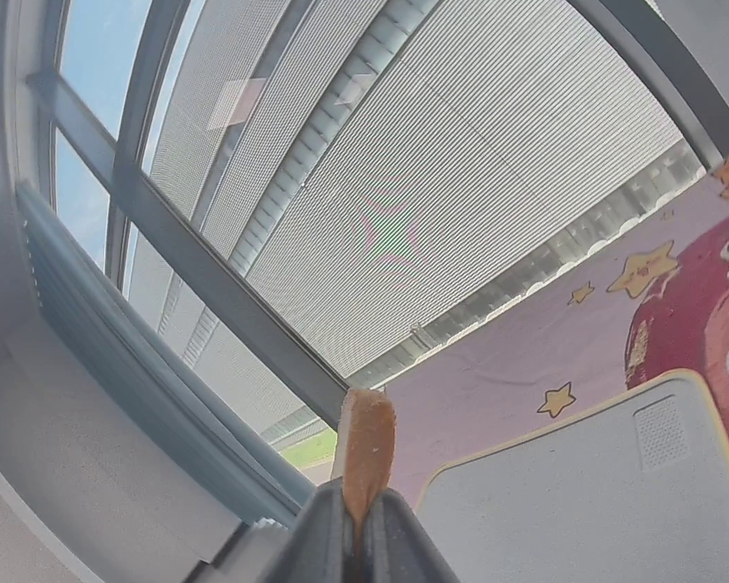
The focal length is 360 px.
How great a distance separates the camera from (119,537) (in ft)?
7.36

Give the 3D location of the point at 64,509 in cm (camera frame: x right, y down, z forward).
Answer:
(-238.8, 172.9, 207.7)

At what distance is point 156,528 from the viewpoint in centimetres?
242.1

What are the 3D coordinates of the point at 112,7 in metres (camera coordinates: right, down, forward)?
(-0.976, -1.115, 1.006)

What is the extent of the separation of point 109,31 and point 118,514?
3.30m

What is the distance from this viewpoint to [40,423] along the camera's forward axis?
87.64 inches

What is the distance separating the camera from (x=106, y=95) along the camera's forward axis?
125.5 cm

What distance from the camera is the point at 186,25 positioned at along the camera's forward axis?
36.30 inches

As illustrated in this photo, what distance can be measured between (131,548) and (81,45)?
346.0cm

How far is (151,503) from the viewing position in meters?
2.48

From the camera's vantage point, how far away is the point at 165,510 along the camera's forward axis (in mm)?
2499

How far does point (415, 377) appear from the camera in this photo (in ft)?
1.80

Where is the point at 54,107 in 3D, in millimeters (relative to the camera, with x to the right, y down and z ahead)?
(-1706, -1027, 1480)

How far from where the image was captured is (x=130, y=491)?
2441mm

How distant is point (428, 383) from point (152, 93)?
4.407 ft

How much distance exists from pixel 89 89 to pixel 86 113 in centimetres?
12.5
